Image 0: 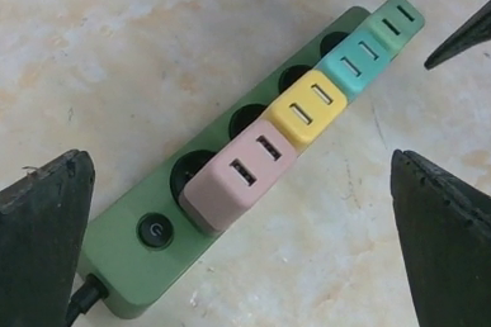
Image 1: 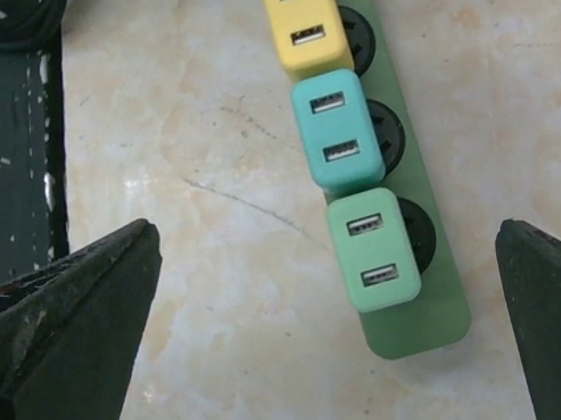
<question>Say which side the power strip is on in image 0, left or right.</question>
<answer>left</answer>
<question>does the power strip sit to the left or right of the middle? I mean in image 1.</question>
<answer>right</answer>
